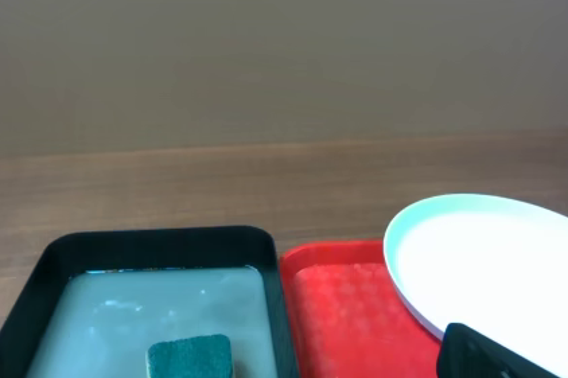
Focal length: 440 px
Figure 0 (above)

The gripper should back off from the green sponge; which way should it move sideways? right
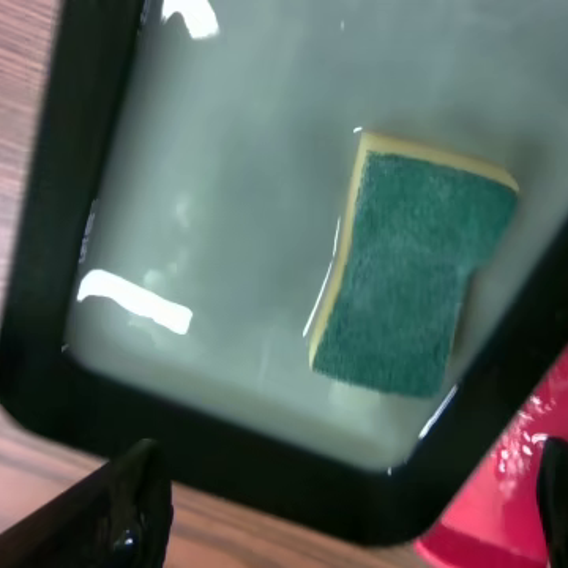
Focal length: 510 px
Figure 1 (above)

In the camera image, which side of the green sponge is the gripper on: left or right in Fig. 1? left
